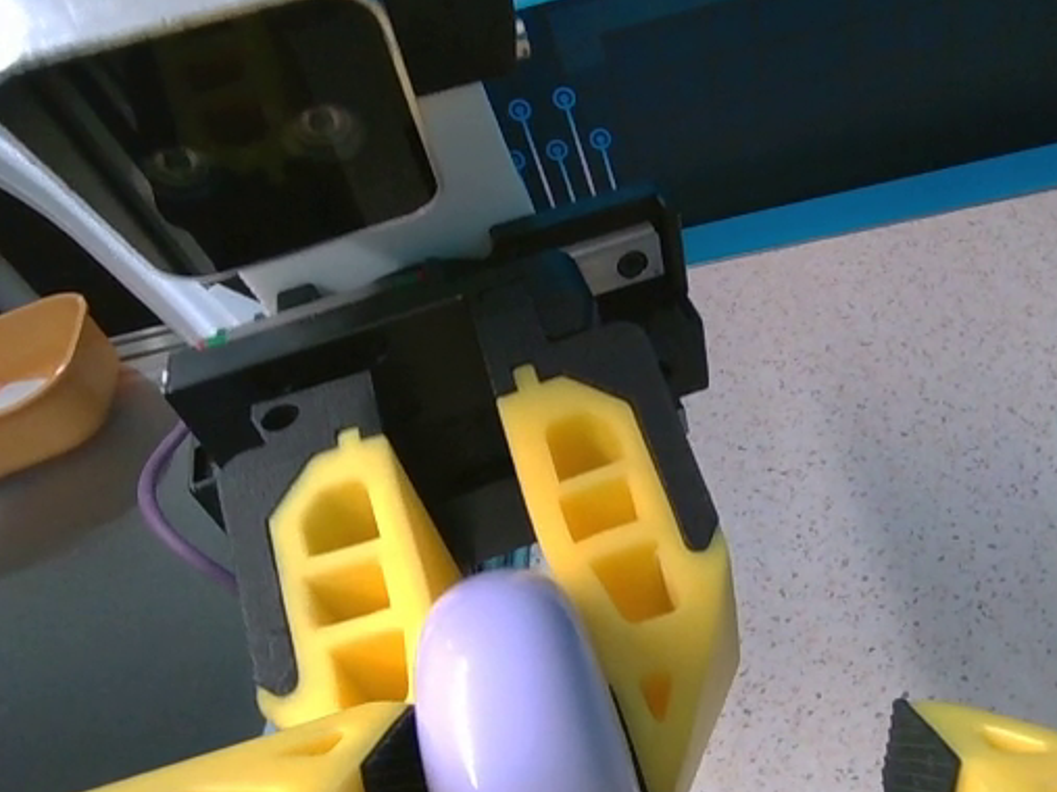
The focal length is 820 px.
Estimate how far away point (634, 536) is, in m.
0.116
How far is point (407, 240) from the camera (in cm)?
14.7
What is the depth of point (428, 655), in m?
0.086
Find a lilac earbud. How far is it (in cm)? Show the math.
Position in the image: (524, 745)
Edge pixels: (430, 789), (626, 738)
Span in the image = √((626 - 430)² + (789 - 738)²) = 203 px
Physical span ≈ 2.0 cm
Distance from the camera = focal length × physical span / span in the image = 820 × 2.0 / 203 = 8.1 cm
